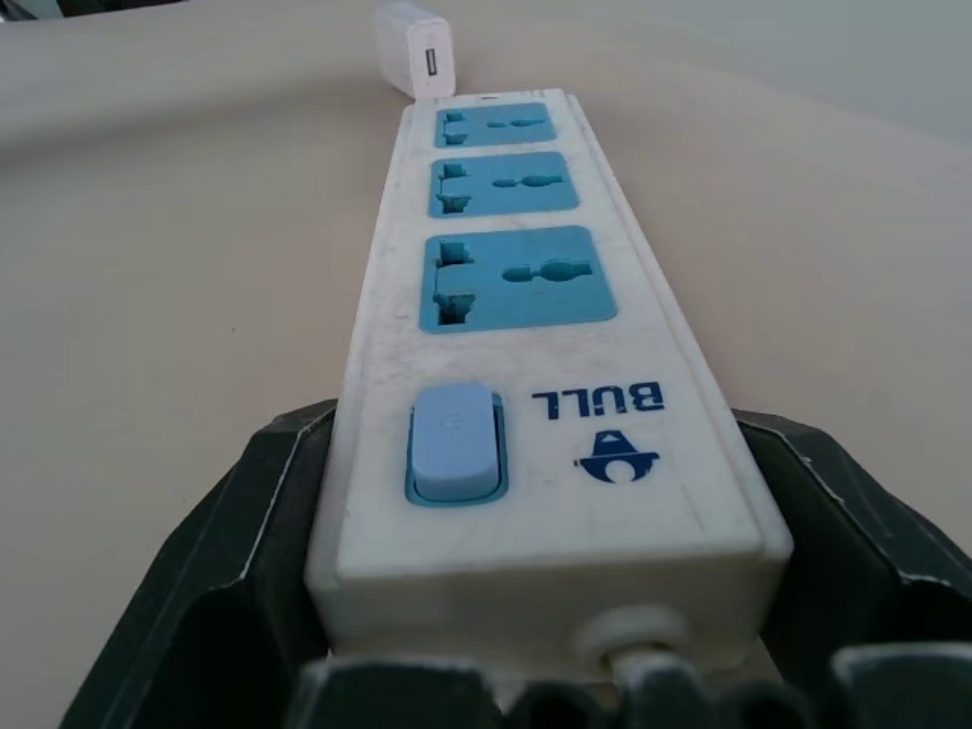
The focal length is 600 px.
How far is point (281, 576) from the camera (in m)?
0.061
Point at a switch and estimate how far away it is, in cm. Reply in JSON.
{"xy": [453, 456], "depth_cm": 7.1}
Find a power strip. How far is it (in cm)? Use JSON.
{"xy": [549, 504], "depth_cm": 6.9}
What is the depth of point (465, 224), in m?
0.126
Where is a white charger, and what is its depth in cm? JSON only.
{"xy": [416, 61], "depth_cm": 25.7}
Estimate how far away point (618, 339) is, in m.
0.090
